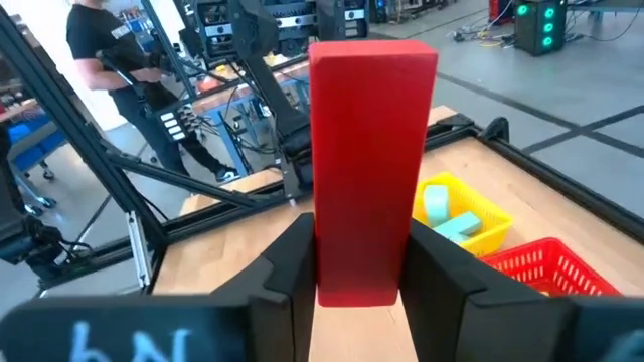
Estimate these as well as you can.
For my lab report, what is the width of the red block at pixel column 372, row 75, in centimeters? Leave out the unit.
2.5

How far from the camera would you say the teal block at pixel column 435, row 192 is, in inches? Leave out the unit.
19.4

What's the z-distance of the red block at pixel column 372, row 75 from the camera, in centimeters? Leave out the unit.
6.6

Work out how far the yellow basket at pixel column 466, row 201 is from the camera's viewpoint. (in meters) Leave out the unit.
0.499

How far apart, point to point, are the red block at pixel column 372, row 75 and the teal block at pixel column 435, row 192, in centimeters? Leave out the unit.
45.7

